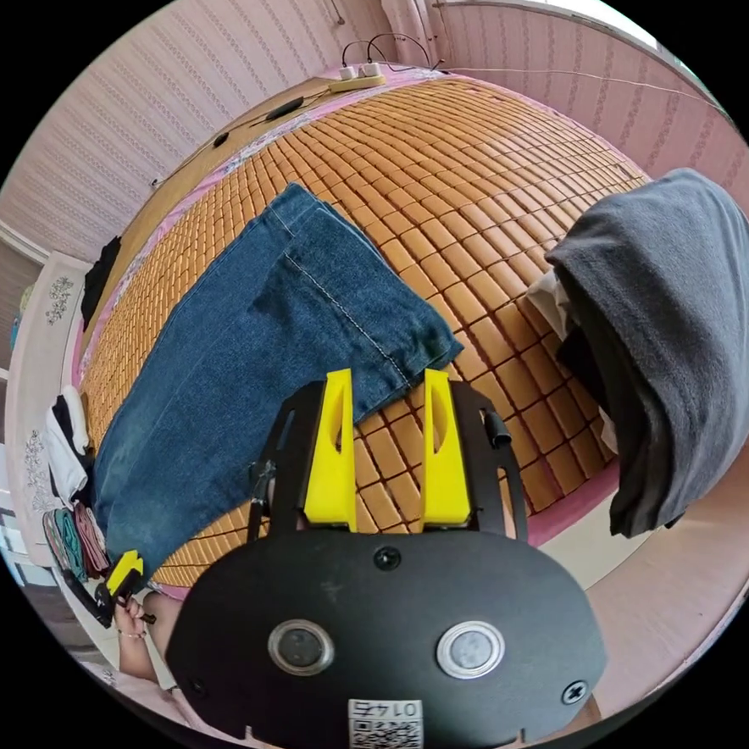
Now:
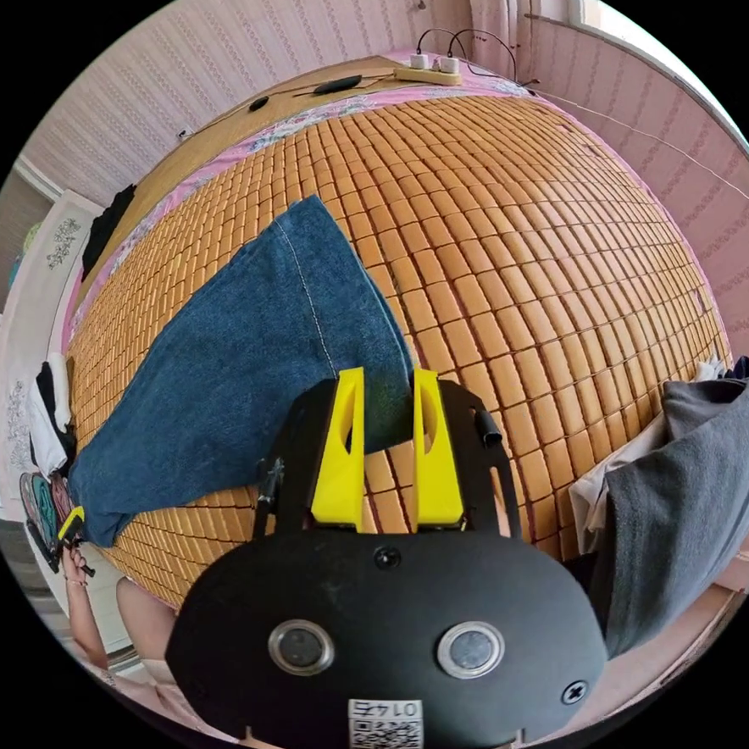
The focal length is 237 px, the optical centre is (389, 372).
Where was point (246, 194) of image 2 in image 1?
[229, 199]
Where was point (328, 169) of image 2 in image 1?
[291, 167]
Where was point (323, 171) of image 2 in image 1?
[288, 170]
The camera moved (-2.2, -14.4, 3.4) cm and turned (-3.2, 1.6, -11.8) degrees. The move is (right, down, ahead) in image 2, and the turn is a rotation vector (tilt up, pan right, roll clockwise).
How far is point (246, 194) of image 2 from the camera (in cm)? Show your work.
In image 1: (229, 199)
Lens distortion: too large to triangulate
Depth by eye ≈ 29.0 cm
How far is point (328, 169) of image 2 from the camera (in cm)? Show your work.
In image 1: (291, 167)
Lens distortion: too large to triangulate
Depth by eye ≈ 26.5 cm
